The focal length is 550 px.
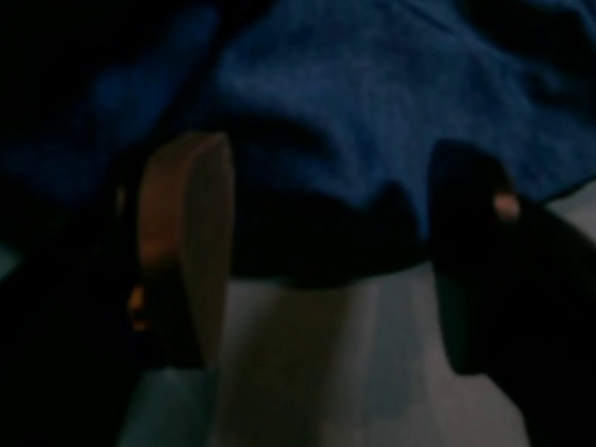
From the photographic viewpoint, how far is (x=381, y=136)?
0.390 feet

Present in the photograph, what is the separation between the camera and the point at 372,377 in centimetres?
13.8

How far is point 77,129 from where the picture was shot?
118 millimetres

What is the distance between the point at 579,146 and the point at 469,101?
0.028 m

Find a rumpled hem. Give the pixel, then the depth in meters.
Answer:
(445, 67), 0.121 meters

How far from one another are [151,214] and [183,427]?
0.075 m

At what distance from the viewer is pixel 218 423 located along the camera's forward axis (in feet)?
0.446

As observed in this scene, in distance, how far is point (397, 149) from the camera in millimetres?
120

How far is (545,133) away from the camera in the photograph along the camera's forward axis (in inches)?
4.81

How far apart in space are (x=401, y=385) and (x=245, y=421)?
0.131 feet

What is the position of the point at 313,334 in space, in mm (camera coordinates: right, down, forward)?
(4, 28, 138)

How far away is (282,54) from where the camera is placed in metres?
0.118

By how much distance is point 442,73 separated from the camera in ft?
0.399

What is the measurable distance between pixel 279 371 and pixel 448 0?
9.9cm

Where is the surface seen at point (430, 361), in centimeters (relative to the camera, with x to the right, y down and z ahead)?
(3.4, 3.5, 13.9)
